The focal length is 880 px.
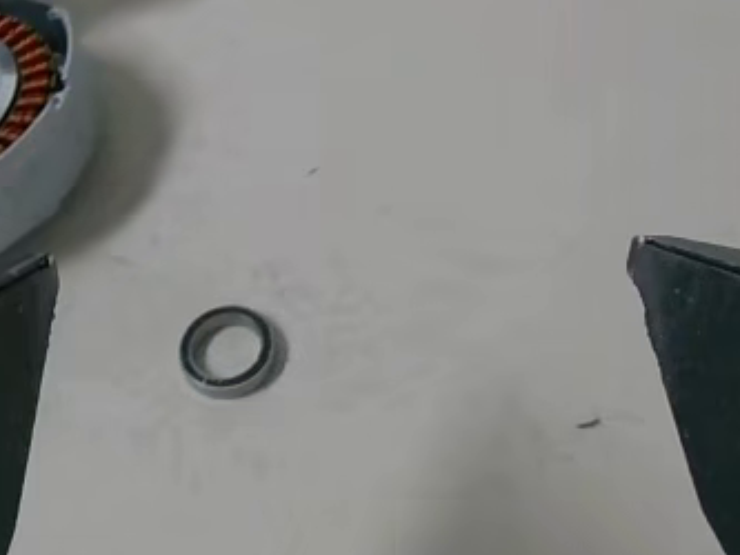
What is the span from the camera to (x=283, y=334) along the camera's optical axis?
0.613 feet

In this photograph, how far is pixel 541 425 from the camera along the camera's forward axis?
17.1 centimetres

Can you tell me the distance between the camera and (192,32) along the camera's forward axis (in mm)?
250

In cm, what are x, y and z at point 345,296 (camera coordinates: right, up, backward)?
(-0.6, -0.4, -19.1)

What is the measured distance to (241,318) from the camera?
0.188 meters

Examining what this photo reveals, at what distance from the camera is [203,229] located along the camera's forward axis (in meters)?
0.205

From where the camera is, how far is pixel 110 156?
22.2 centimetres

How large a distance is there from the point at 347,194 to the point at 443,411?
5.9cm

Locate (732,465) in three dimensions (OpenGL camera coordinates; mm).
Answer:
(34, -17, -91)

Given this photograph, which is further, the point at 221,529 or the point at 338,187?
the point at 338,187

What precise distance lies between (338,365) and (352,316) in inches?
0.46

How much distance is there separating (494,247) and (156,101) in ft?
0.332

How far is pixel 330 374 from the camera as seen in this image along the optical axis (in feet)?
0.592

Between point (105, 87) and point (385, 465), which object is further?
point (105, 87)

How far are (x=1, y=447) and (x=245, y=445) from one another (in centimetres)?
9.2

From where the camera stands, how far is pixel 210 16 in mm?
253

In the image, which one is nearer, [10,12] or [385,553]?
[385,553]

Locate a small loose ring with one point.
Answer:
[230,354]
